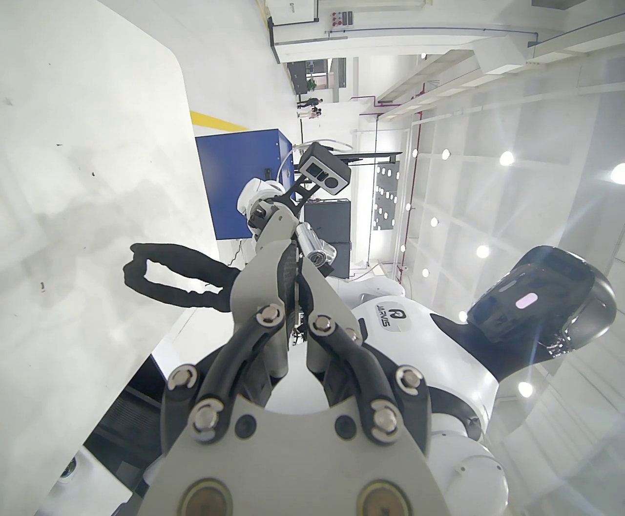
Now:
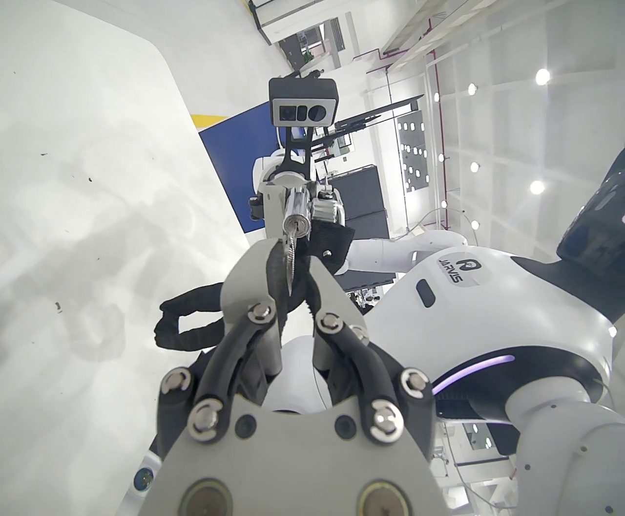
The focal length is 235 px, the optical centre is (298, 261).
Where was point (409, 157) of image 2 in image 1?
[381, 199]
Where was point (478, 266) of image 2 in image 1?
[404, 316]
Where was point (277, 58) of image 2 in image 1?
[282, 77]
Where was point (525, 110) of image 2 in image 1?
[485, 183]
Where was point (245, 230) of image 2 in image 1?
[217, 237]
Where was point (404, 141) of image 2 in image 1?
[379, 184]
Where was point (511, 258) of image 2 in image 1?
[430, 315]
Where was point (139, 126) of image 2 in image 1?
[145, 130]
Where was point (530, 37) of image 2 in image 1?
[503, 122]
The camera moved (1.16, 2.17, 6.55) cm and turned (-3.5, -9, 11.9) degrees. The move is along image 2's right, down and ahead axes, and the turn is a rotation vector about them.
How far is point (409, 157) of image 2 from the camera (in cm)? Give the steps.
In image 1: (381, 199)
Lens distortion: small
Without the rotation = (381, 199) rotated by (3.5, 9, -11.9) degrees = (409, 157)
Shift in x = 409 - 409 = 0 px, too small to triangulate
Depth ≈ 616.8 cm
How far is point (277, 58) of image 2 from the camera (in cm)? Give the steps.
In image 1: (282, 77)
Lens distortion: too large to triangulate
Depth ≈ 531.8 cm
